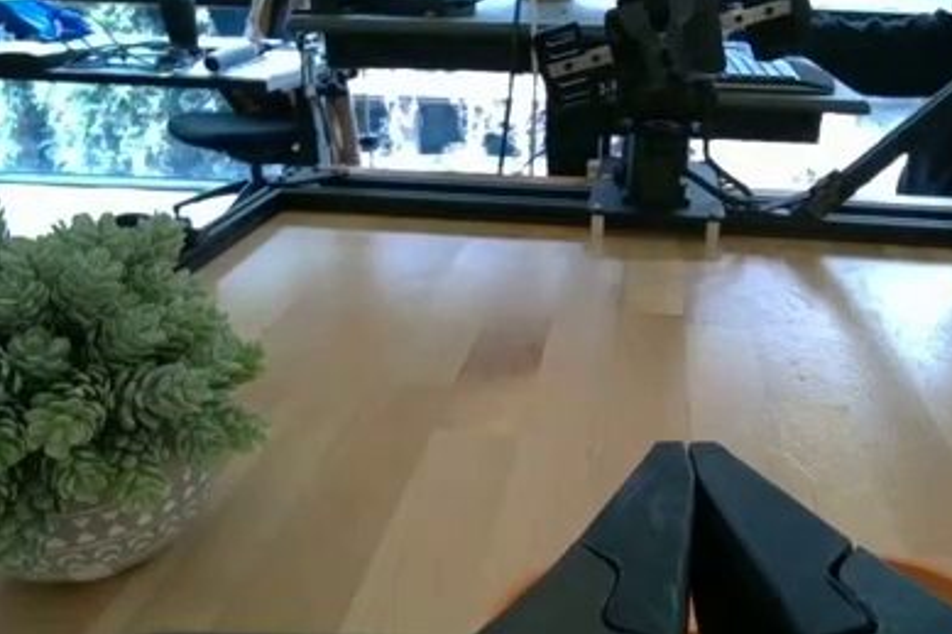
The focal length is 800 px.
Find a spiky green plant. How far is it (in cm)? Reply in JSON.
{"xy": [28, 378], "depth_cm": 25.6}
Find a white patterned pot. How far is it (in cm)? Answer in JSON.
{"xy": [104, 539], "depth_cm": 29.3}
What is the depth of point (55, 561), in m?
0.291
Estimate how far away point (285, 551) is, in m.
0.339
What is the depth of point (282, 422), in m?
0.430
